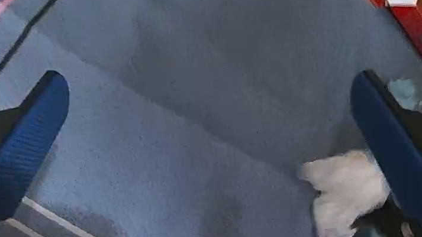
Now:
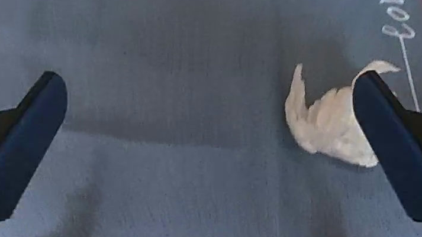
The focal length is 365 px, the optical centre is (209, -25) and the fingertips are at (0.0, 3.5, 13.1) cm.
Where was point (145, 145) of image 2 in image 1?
[227, 148]
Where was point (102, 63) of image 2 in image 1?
[209, 58]
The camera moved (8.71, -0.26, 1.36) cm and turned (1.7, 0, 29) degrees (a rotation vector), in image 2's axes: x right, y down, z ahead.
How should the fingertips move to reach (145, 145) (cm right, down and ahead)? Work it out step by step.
In image 1: (227, 148)
Lens distortion: too large to triangulate
Depth by eye ≈ 16.7 cm
Right of the camera ≈ -3.2 cm
Down from the camera ≈ 8.5 cm
Offset = (right, down, depth) − fingertips = (-3.2, 8.5, 16.7) − (0.0, 3.5, 13.1) = (-3.2, 5.0, 3.6) cm
Between the fingers? no
